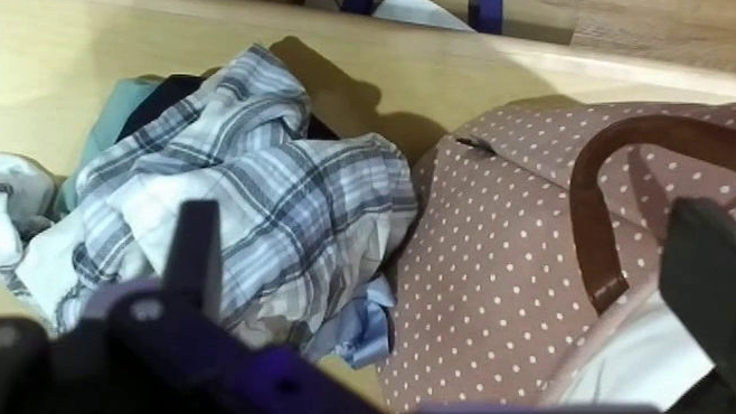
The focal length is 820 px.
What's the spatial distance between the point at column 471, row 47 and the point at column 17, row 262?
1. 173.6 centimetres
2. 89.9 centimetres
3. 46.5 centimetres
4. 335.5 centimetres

3

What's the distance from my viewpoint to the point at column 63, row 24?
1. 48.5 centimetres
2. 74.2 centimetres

2

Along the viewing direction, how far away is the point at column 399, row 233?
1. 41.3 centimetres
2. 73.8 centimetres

2

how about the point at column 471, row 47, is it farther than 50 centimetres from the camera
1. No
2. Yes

2

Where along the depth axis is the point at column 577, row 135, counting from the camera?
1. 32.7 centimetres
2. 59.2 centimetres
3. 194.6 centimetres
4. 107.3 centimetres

2

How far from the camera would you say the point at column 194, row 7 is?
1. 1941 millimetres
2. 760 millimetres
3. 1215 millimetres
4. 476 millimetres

2

